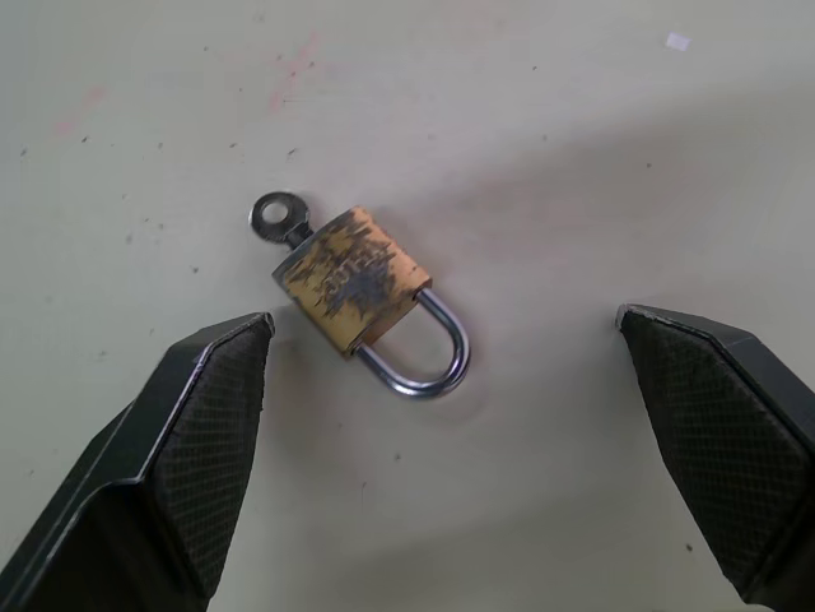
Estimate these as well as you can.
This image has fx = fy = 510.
**Question:** Measure the width of the padlock at pixel (352,279) from the image. Round it. Use a full sentence.
**Answer:** Width-wise, the padlock at pixel (352,279) comes in at 2 cm.

**Question:** How long is the padlock at pixel (352,279), as best you can tell? Round it. Use a full sentence.
**Answer:** Along its longest axis, the padlock at pixel (352,279) measures 6 cm.

**Question:** Along the viewing direction, how far away is the padlock at pixel (352,279)? Round it. Use a full sentence.
**Answer:** Looking through the camera, the padlock at pixel (352,279) is about 10 cm away.

